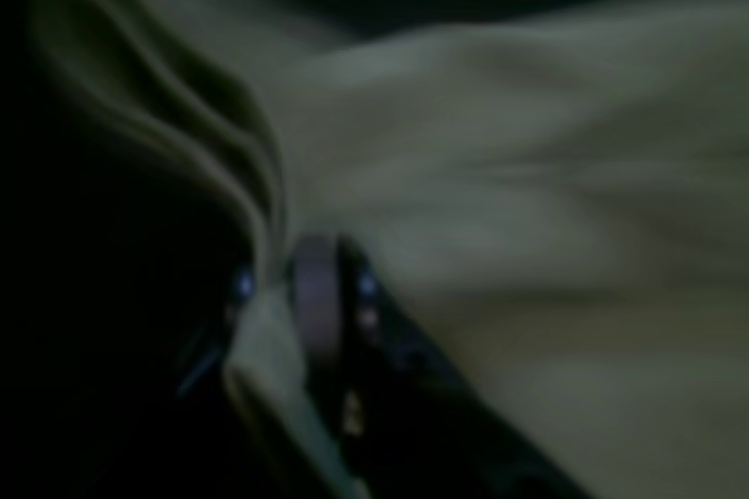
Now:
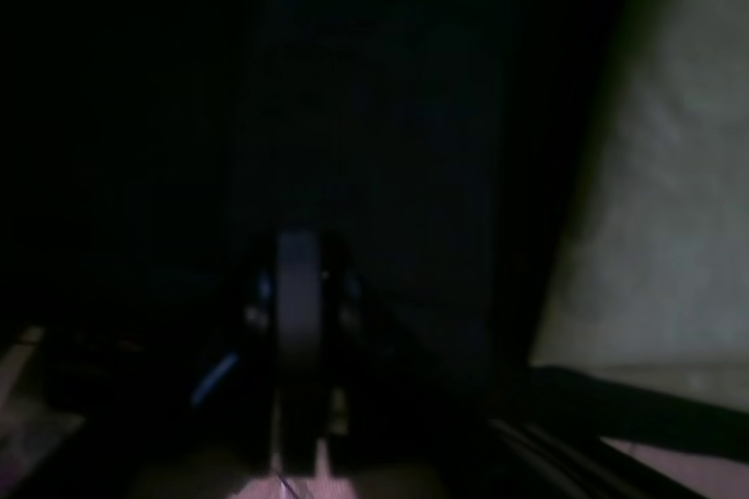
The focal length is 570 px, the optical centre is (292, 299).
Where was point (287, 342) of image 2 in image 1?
moved
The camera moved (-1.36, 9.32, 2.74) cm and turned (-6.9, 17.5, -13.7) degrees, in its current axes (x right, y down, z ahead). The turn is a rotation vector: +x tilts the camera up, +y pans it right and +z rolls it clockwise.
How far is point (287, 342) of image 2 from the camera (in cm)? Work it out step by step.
Same point in image 1: it moved, so can't triangulate
Depth ≈ 9.4 cm
